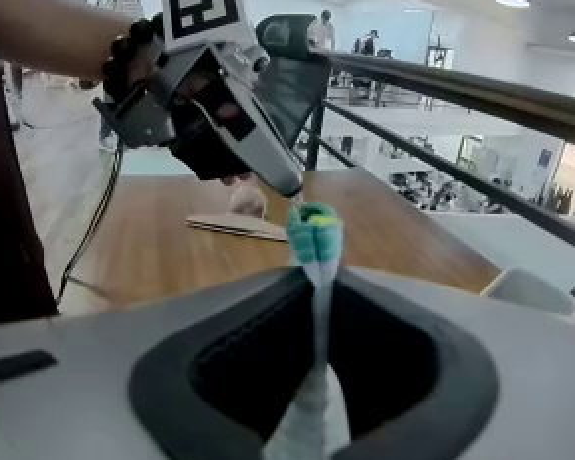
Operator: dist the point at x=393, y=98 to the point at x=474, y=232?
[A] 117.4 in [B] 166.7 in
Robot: [B]
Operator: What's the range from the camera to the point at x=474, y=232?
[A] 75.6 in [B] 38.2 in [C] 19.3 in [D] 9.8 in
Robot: [A]
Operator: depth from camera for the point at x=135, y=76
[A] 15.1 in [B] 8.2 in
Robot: [B]
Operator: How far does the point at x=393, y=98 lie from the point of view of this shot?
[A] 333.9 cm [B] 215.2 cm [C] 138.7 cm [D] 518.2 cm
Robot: [D]
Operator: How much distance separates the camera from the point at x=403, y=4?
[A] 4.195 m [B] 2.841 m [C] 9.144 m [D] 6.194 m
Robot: [A]
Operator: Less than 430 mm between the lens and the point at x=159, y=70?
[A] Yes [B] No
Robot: [A]
